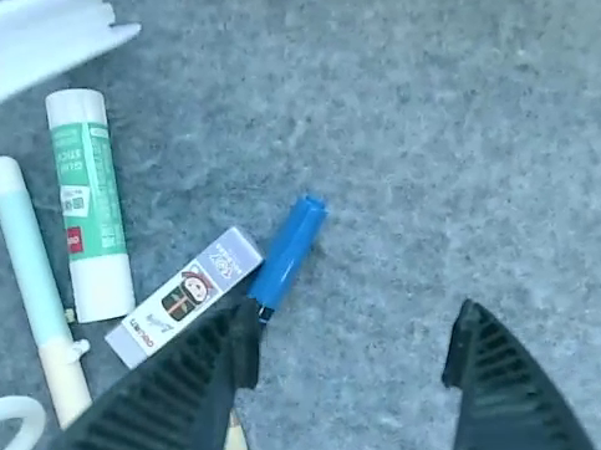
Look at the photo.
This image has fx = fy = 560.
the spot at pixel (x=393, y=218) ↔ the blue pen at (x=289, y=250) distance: 39 mm
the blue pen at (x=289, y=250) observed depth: 191 mm
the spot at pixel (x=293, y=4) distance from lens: 206 mm
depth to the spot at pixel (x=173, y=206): 207 mm
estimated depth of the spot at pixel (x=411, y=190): 197 mm
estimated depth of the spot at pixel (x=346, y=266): 198 mm
